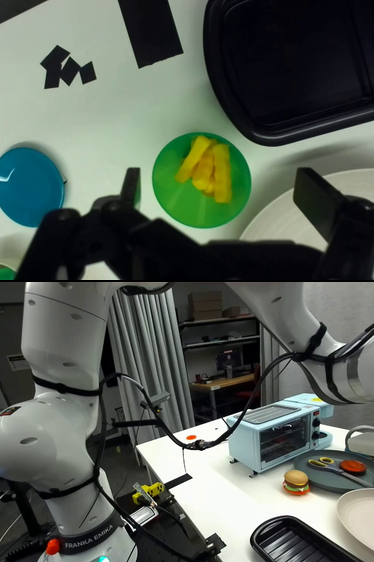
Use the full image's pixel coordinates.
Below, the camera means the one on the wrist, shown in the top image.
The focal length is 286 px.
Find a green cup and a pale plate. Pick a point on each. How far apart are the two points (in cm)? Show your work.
Green cup: at (173, 194), depth ≈ 25.0 cm
Pale plate: at (370, 186), depth ≈ 25.3 cm
Gap across the image ≈ 17.4 cm
Depth gap = 25.3 - 25.0 = 0.3 cm
Distance = √(gap across the image² + depth gap²) = √(17.4² + 0.3²) = 17.4 cm
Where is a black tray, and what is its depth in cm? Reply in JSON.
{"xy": [300, 77], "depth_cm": 26.8}
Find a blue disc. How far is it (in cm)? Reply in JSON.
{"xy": [27, 186], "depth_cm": 34.4}
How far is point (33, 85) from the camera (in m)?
0.330
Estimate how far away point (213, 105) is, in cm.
29.0
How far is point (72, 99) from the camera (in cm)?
32.2
